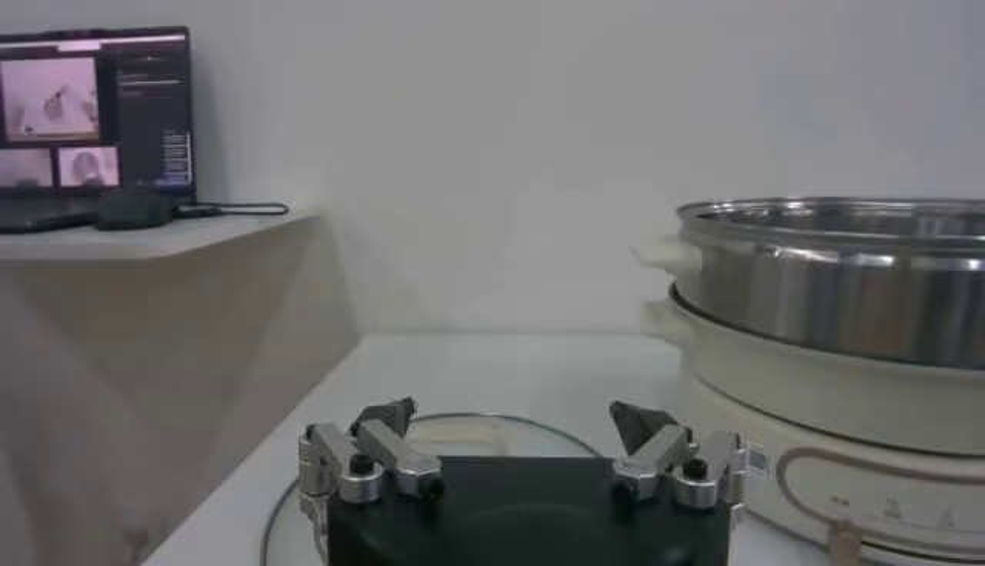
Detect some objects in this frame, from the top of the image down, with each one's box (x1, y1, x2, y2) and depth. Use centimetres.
1. black laptop: [0, 28, 195, 234], 74.2 cm
2. black power adapter: [95, 189, 289, 231], 53.6 cm
3. stainless steel steamer pot: [640, 198, 985, 369], 28.4 cm
4. white electric cooker: [639, 200, 985, 566], 30.9 cm

